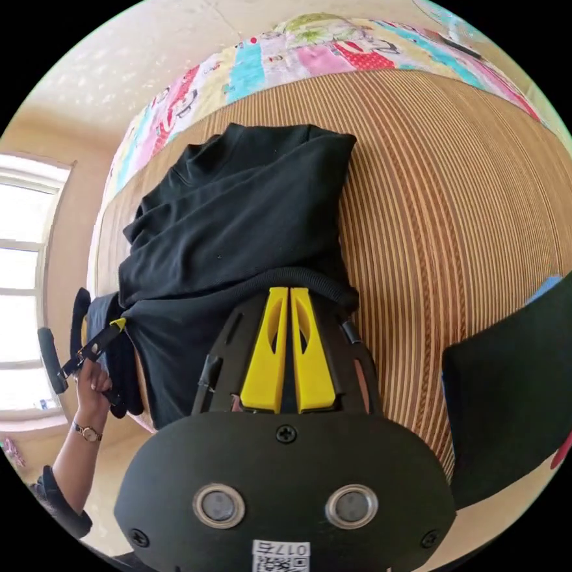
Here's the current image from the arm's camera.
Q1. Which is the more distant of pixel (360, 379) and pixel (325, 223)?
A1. pixel (325, 223)

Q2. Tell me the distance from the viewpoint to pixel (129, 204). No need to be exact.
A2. about 33 centimetres

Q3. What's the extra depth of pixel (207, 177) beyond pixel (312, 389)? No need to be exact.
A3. about 14 centimetres

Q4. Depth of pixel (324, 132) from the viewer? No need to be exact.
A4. about 15 centimetres

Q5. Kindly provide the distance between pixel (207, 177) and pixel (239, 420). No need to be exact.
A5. about 26 centimetres

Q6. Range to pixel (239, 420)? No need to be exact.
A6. about 4 centimetres

